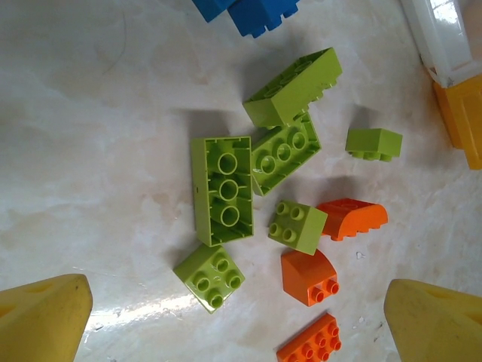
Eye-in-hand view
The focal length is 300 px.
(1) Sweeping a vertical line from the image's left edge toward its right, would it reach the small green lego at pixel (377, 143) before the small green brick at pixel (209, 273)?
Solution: No
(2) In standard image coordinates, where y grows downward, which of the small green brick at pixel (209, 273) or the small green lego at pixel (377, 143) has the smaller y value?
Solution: The small green lego
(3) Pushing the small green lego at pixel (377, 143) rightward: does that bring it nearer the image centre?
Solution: No
